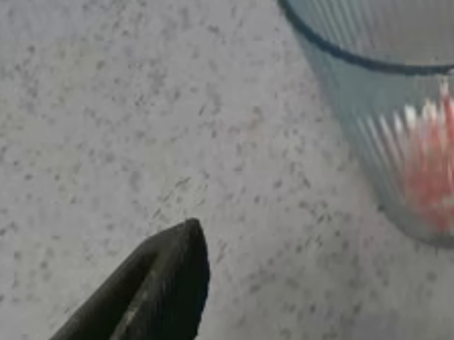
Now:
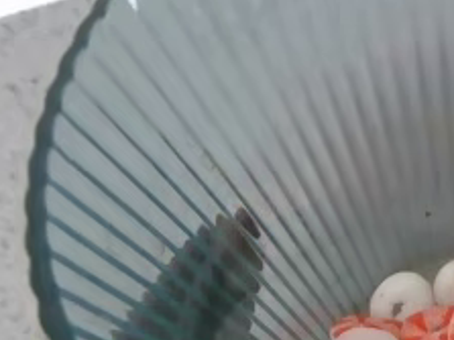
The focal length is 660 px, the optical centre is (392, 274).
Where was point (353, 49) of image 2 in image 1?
out of view
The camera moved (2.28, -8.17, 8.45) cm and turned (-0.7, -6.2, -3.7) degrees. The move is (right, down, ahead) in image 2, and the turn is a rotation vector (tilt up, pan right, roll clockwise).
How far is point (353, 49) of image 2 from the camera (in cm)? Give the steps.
Same point in image 1: out of view, so can't triangulate
Depth ≈ 12.8 cm
